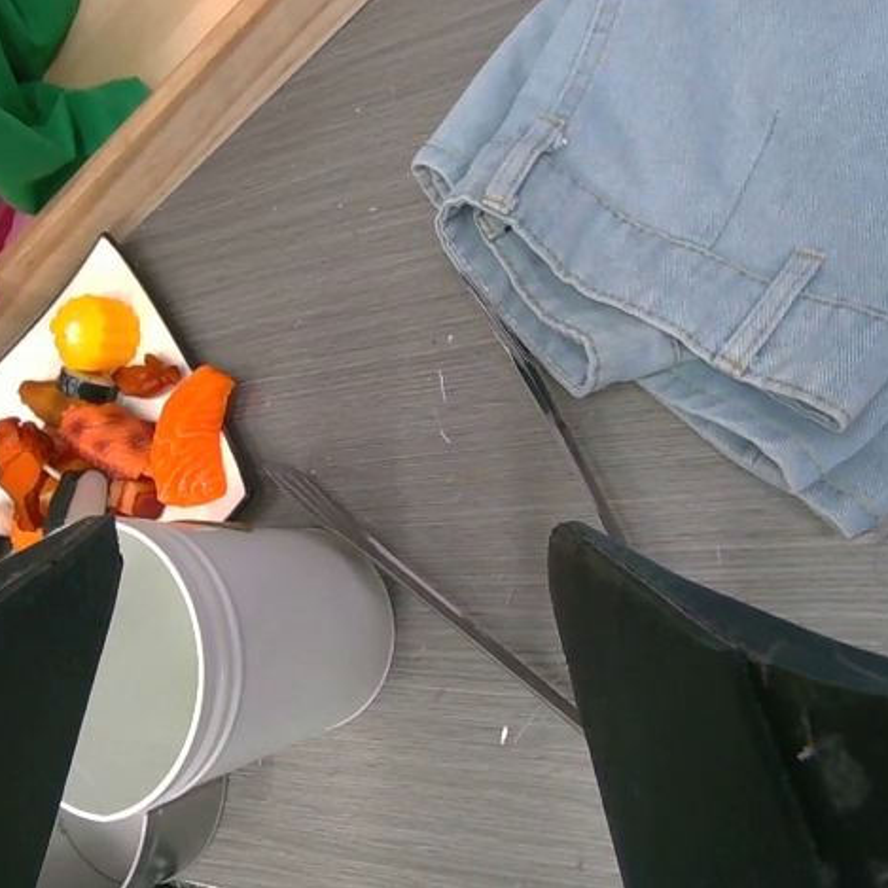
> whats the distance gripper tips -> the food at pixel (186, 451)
~0.276 m
